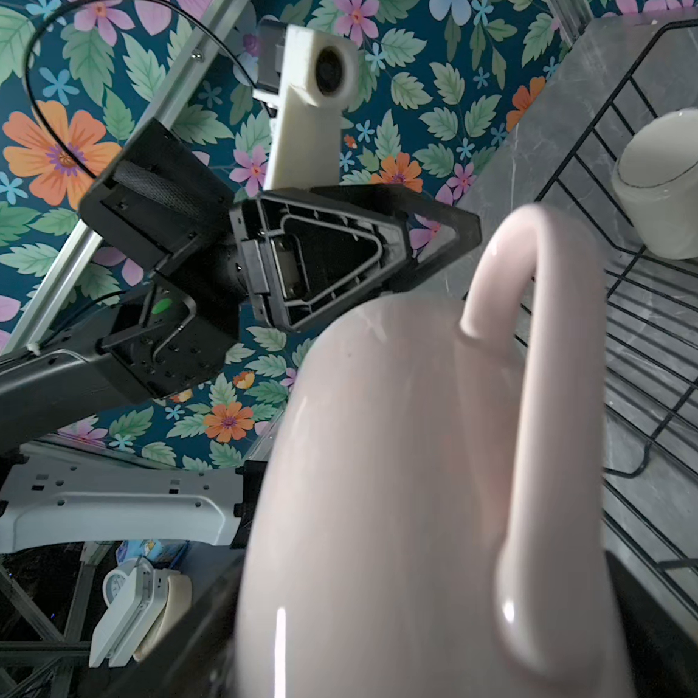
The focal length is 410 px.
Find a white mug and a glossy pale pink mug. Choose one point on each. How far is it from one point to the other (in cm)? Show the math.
White mug: at (678, 176), depth: about 29.5 cm
Glossy pale pink mug: at (427, 597), depth: about 5.8 cm
Difference in the image plane: about 23.9 cm
Depth difference = 29.5 - 5.8 = 23.7 cm
Total distance = sqrt(difference in the image plane^2 + depth difference^2) = sqrt(23.9^2 + 23.7^2) = 33.7 cm
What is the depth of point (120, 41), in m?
0.485
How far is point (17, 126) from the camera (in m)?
0.486
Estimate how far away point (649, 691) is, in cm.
6.9
